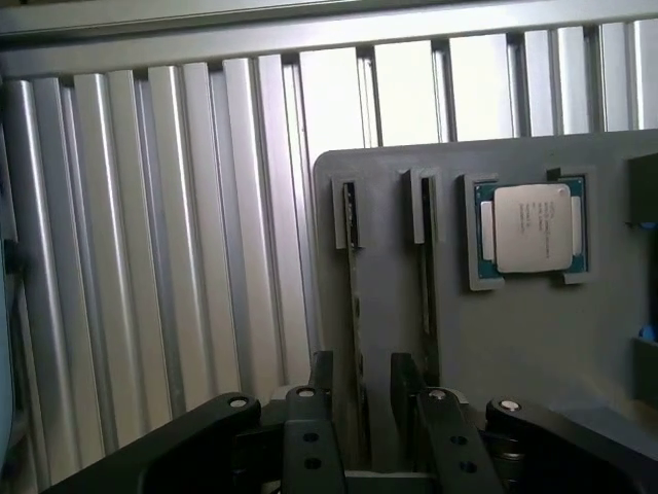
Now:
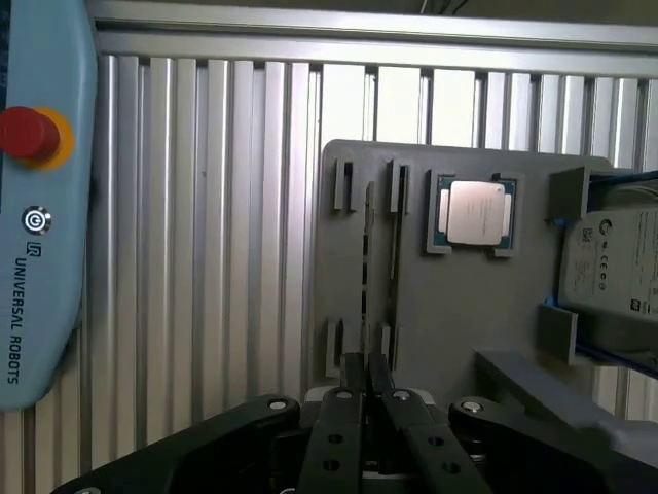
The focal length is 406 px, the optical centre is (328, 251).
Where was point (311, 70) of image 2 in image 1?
[284, 63]
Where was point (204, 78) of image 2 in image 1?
[146, 92]
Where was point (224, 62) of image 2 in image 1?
[169, 68]
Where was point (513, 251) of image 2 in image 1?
[590, 274]
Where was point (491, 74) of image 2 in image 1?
[529, 33]
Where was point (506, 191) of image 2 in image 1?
[572, 193]
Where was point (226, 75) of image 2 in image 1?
[174, 84]
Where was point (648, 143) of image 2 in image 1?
out of view
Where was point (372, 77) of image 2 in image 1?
[367, 61]
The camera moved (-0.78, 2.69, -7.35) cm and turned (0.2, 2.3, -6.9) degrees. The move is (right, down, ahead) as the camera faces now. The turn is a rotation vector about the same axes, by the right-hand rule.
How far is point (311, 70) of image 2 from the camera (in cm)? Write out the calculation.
In image 1: (284, 63)
Lens distortion: small
With the camera's turn undone = (284, 63) rotated by (-0.2, -2.3, 6.9) degrees = (290, 59)
Shift in x = 290 - 311 = -21 px
Pixels from centre = 290 - 328 = -38 px
Depth = (focal length * move right - pixels from centre * move ahead) / shift = (406 * (-0.78) - (-38) * (-7.35)) / (-21) = (-316.68 - 279.3) / (-21) = -595.98 / (-21) = 28.4 cm
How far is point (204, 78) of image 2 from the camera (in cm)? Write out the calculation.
In image 1: (146, 92)
Lens distortion: small
With the camera's turn undone = (146, 92) rotated by (-0.2, -2.3, 6.9) degrees = (147, 69)
Shift in x = 147 - 204 = -57 px
Pixels from centre = 147 - 328 = -181 px
Depth = (focal length * move right - pixels from centre * move ahead) / shift = (406 * (-0.78) - (-181) * (-7.35)) / (-57) = (-316.68 - 1330.35) / (-57) = -1647.03 / (-57) = 28.9 cm
